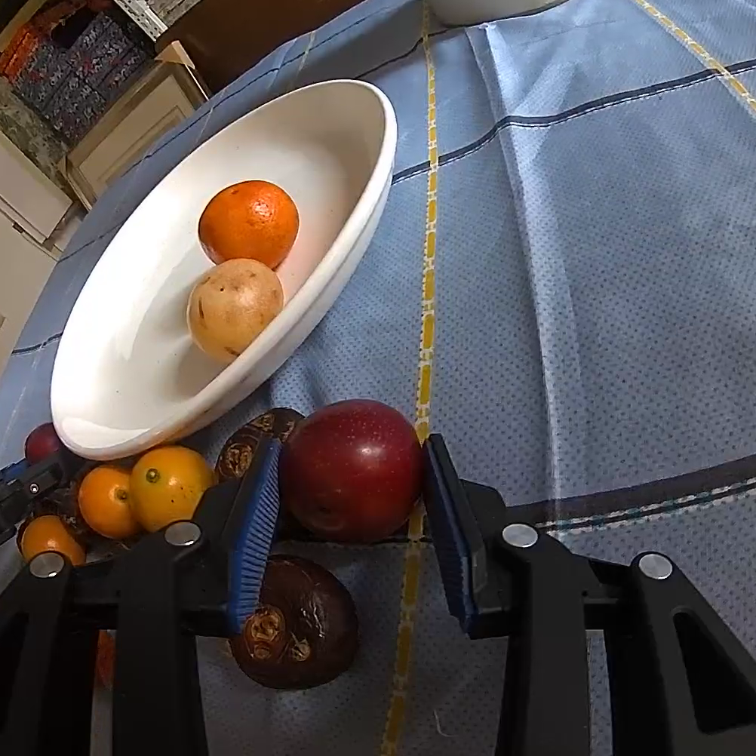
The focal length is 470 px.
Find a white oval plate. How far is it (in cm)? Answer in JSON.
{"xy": [133, 386], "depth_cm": 24.3}
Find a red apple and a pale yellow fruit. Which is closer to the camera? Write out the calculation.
Red apple: at (351, 461), depth ~ 10.9 cm
Pale yellow fruit: at (235, 301), depth ~ 17.2 cm
Depths: 10.9 < 17.2
Closer: red apple
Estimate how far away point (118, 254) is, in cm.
32.2
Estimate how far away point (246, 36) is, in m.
1.010
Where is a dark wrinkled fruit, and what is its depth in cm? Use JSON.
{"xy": [302, 634], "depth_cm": 10.1}
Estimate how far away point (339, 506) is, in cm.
10.9
